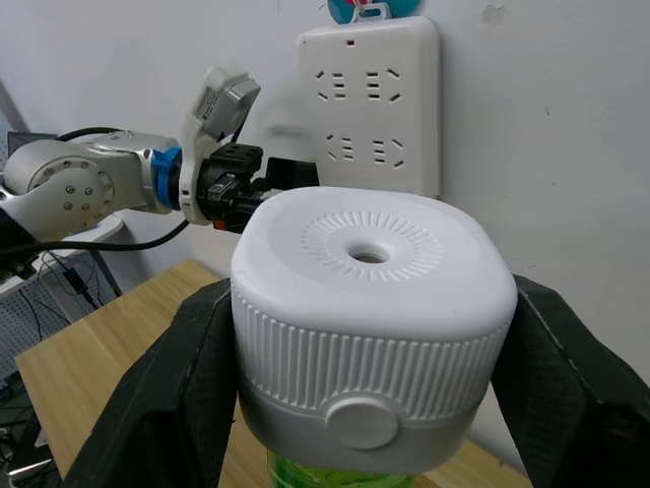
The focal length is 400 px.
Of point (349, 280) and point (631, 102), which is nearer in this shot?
point (349, 280)

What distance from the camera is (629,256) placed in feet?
0.673

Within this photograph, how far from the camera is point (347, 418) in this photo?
0.228 ft

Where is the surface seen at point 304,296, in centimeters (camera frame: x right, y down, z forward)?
(-0.4, 0.9, 6.6)

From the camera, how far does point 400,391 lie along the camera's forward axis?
68 mm

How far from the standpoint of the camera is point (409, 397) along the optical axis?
0.225 feet

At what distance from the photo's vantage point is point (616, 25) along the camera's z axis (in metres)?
0.167

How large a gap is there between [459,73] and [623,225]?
11.7cm

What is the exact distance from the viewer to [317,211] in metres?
0.098

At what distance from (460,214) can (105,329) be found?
2.055 ft

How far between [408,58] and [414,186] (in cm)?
7.1

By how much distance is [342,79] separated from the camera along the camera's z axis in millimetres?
246

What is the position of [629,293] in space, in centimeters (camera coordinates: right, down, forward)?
(16.3, 2.7, 21.3)

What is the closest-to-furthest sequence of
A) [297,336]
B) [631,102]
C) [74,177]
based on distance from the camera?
[297,336]
[631,102]
[74,177]

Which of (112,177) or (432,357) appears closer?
(432,357)

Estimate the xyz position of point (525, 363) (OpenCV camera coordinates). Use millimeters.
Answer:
(38, 23, 76)

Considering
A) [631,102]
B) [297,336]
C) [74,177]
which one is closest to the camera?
[297,336]

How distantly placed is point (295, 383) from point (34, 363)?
2.114ft

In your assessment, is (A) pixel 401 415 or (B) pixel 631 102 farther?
(B) pixel 631 102

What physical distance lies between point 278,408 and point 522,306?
5.1 centimetres

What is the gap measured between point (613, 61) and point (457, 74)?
7.4 cm

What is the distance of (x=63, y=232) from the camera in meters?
0.273

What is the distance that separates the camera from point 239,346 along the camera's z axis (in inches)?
3.05
